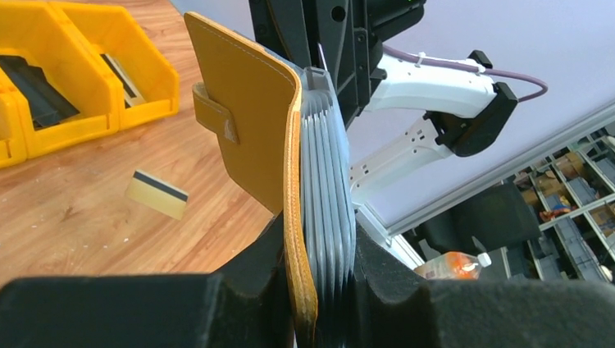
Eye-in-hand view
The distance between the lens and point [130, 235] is 47.2 cm.
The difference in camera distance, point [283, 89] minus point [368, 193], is -45.6 cm.
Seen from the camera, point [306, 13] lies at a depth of 19.3 cm.
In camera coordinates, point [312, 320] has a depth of 8.3 cm.
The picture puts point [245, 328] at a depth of 4.8 cm.
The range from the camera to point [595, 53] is 66.1 cm.
